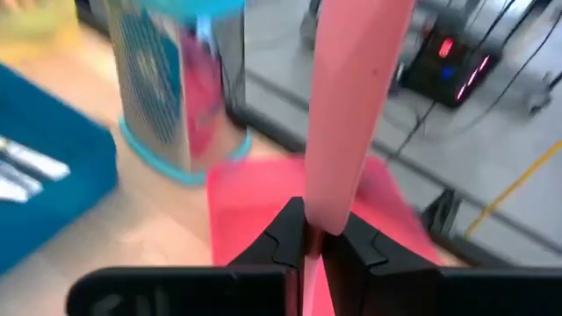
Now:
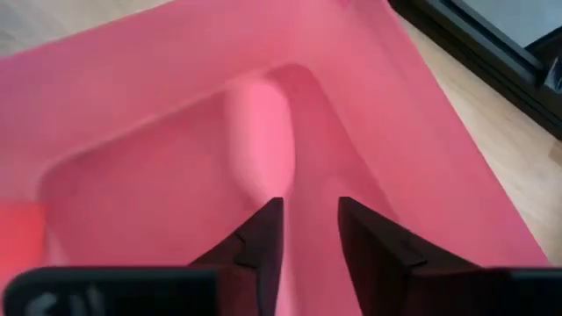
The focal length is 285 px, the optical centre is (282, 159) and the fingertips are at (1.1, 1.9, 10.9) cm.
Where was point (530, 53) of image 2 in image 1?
[426, 213]
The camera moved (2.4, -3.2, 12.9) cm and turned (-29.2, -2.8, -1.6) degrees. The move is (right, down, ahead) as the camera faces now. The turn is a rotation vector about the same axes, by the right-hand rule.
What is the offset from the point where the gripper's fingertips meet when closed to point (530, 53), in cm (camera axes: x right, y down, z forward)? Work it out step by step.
In image 1: (426, 213)
Lens distortion: small
Corrected for the turn = (426, 213) rotated by (29.2, 2.8, 1.6) degrees = (450, 68)
Disparity in x = 450 - 530 = -80 px
Pixels from centre = 450 - 282 = 168 px
Depth = (focal length * move right - pixels from centre * move ahead) / disparity = (285 * 2.4 - 168 * 12.9) / (-80) = (684 - 2167.2) / (-80) = -1483.2 / (-80) = 18.5 cm
Right of the camera: about 16.3 cm
Down from the camera: about -7.1 cm
From the fingertips = (right, down, depth) - fingertips = (16.3, -7.1, 18.5) - (1.1, 1.9, 10.9) = (15.2, -9.0, 7.6) cm
Would the fingertips close on that exact spot? no
